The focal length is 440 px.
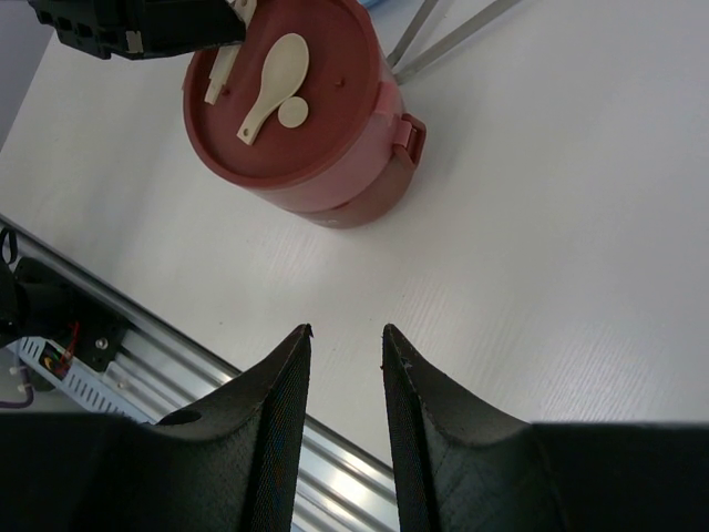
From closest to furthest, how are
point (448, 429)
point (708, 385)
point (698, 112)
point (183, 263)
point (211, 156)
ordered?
point (448, 429)
point (211, 156)
point (708, 385)
point (698, 112)
point (183, 263)

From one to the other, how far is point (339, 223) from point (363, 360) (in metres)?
0.134

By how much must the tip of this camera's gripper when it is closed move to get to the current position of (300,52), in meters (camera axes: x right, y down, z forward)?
(-0.031, -0.159, 0.126)

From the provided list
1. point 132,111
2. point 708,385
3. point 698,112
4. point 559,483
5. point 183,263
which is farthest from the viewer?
point 132,111

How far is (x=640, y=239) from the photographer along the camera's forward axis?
35.5 cm

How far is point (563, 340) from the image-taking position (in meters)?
0.365

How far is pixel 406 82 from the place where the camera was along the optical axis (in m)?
0.436

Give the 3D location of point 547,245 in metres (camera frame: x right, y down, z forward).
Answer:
(0.169, -0.021, 0.378)

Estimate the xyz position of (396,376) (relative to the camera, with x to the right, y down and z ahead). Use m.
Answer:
(0.010, 0.026, 0.106)

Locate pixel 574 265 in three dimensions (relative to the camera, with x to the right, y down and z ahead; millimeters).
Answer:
(188, -4, 369)

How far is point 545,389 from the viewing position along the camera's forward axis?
0.365m

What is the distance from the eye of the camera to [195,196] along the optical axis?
1.643 feet

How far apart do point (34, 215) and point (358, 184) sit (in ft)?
1.672

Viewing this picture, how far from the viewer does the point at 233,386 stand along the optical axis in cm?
9.1

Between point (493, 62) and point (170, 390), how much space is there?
1.570 ft

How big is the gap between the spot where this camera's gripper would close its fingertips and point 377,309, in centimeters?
27.2

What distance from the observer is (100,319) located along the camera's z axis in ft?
1.671

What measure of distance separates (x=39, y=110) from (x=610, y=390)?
769 millimetres

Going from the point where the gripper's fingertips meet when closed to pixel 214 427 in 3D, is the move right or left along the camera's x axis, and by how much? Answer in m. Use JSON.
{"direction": "left", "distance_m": 0.018}

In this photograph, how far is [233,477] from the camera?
53mm

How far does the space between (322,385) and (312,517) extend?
125 millimetres

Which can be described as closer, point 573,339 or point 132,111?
point 573,339

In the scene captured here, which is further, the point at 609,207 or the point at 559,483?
the point at 609,207

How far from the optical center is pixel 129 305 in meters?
0.515

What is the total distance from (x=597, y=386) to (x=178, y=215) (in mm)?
461

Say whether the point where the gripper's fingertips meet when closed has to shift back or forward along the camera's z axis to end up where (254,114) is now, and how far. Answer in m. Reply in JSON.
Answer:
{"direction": "forward", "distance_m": 0.141}

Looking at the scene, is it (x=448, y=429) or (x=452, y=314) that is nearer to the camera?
(x=448, y=429)
